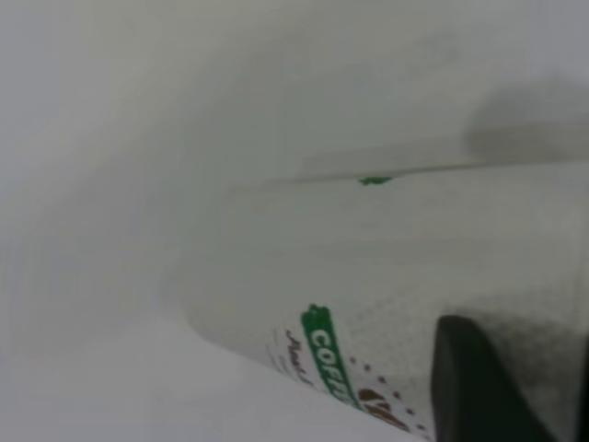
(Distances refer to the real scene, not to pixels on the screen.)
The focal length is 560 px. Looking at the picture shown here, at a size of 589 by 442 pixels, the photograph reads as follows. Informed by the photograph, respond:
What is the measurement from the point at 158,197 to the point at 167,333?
6.5 cm

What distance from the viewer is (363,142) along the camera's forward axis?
22.0 centimetres

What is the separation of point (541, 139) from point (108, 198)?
7.65 inches

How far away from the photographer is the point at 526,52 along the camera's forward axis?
0.19 meters

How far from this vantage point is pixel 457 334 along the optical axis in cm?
11.3

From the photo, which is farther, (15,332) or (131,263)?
(15,332)

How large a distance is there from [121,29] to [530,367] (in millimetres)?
228

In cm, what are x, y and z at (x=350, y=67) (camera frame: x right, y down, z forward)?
(1.9, -6.2, 22.0)

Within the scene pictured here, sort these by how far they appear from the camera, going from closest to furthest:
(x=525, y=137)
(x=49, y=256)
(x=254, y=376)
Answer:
(x=525, y=137)
(x=254, y=376)
(x=49, y=256)

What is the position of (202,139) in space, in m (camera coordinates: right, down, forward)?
(-0.043, -0.039, 0.250)

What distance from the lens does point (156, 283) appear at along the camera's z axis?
269mm

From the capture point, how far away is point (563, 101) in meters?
0.19

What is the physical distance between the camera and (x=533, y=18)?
0.19 m

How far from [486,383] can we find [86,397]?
0.828 ft

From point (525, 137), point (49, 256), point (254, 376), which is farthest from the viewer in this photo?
point (49, 256)

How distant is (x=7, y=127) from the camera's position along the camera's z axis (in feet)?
0.97

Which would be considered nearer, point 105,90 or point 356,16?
point 356,16

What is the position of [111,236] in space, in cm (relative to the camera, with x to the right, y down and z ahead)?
(-9.2, 0.4, 27.7)

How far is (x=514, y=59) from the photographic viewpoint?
19.6cm

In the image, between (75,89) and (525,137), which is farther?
(75,89)

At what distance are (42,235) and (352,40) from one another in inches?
7.42

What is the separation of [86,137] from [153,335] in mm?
102

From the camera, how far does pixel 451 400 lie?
0.313 feet
